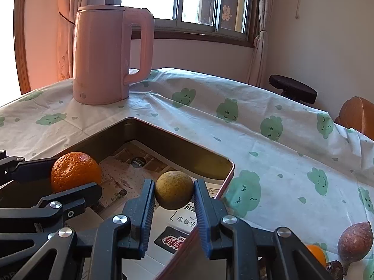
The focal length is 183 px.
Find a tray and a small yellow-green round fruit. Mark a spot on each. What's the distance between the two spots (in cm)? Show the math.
Tray: pixel (179, 141), depth ≈ 20.6 cm
Small yellow-green round fruit: pixel (174, 189), depth ≈ 10.8 cm
Gap across the image ≈ 2.9 cm
Depth gap = 20.6 - 10.8 = 9.8 cm
Straight-line distance = √(gap across the image² + depth gap²) = √(2.9² + 9.8²) = 10.2 cm
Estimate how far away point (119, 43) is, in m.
0.32
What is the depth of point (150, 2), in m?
1.05
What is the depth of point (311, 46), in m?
1.54
